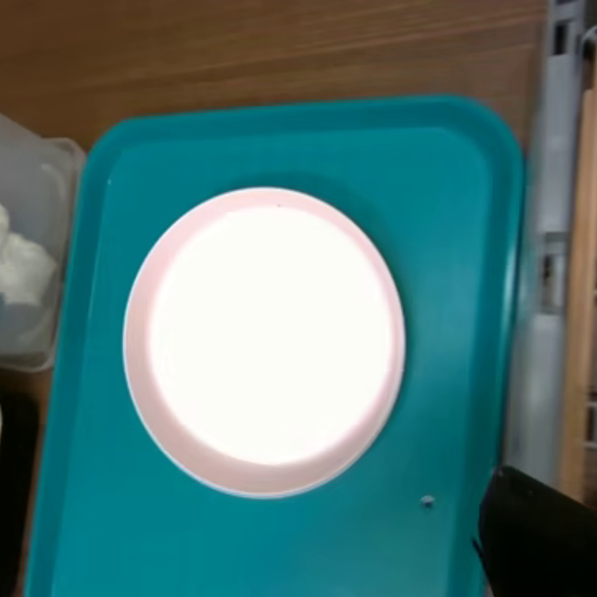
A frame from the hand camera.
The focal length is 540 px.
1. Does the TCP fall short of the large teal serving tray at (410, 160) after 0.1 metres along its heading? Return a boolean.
true
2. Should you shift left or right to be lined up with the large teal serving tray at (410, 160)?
For the large teal serving tray at (410, 160), it's right.
